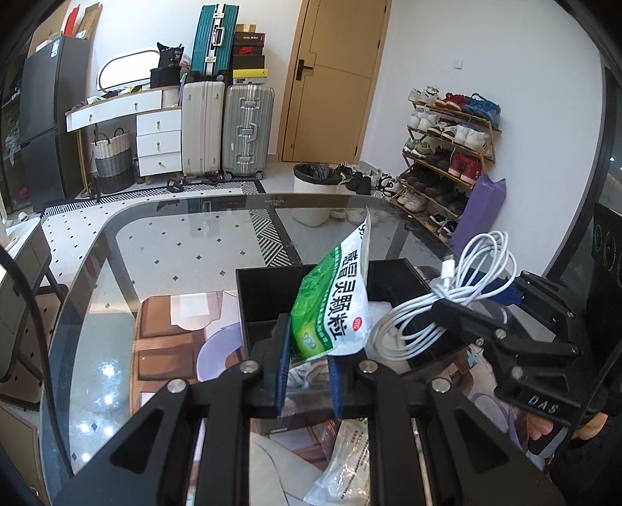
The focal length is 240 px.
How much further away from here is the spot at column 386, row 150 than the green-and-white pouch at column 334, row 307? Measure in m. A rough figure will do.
2.04 m
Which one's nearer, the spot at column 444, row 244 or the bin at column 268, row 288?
the bin at column 268, row 288
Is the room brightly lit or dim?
The room is brightly lit, with reflections of lights showing on the glass table.
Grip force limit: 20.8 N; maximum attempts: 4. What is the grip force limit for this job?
The grip force limit is 20.8 N.
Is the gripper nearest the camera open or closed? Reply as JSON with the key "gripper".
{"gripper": "open"}
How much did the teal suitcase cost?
Can't tell from the photo.
